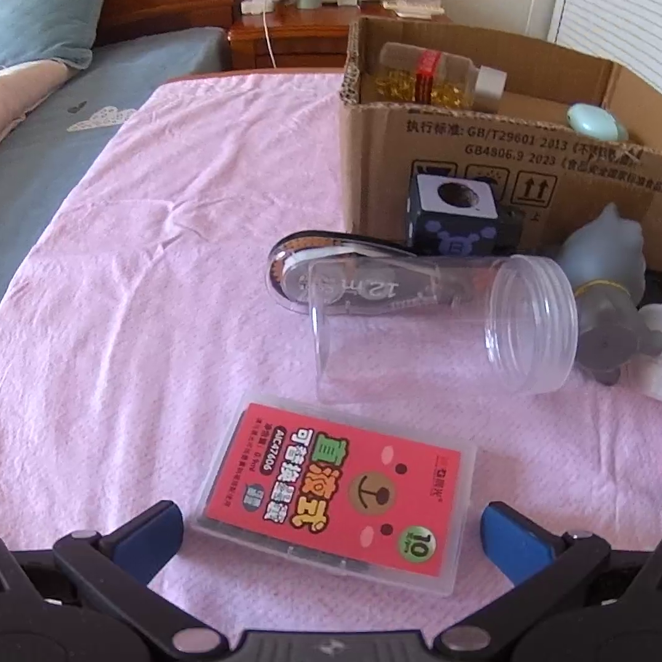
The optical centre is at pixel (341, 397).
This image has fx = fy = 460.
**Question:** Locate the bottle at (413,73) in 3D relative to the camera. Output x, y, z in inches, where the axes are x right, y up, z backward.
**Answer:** (2.3, 8.8, -10.1)

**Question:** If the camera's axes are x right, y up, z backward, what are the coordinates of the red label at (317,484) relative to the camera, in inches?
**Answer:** (-0.2, -1.1, -5.8)

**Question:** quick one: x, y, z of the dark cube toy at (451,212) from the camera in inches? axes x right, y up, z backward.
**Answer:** (1.8, 2.8, -6.3)

